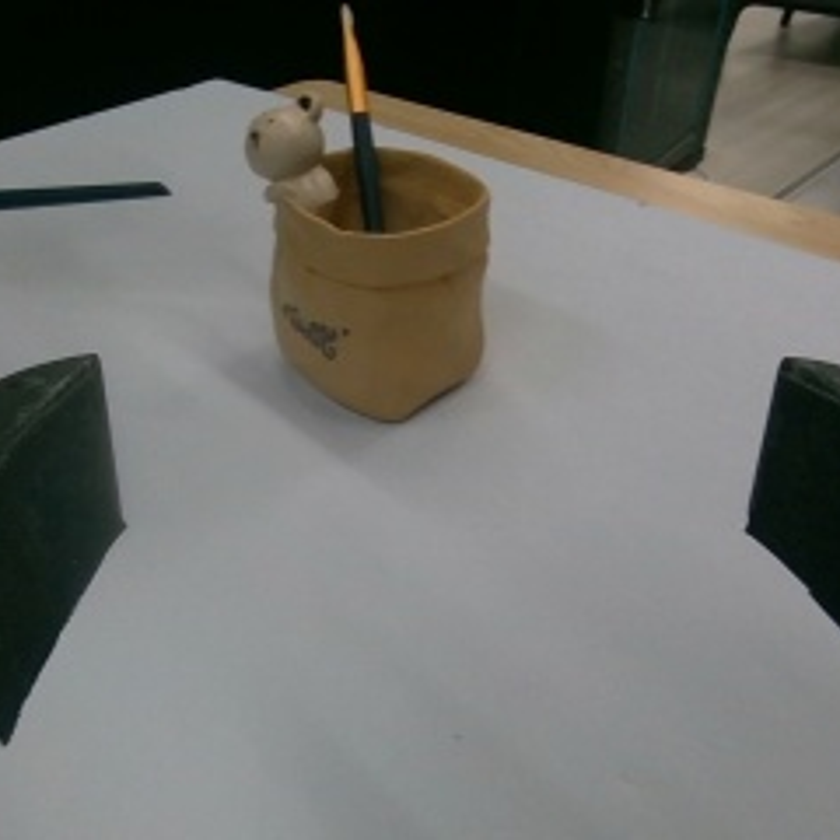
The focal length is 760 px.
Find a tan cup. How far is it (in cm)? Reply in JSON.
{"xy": [376, 292], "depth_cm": 24.8}
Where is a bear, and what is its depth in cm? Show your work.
Location: (285, 134)
Opposite edges: (280, 111), (297, 204)
Span in the image = sqrt((297 - 280)**2 + (204 - 111)**2) = 95 px
Physical span ~ 3.0 cm
Distance from the camera = focal length * physical span / span in the image = 760 * 3.0 / 95 = 24.0 cm
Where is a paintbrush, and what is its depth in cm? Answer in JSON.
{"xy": [365, 162], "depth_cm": 28.3}
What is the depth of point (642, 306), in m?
0.342
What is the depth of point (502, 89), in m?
1.480
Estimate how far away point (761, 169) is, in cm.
219.9
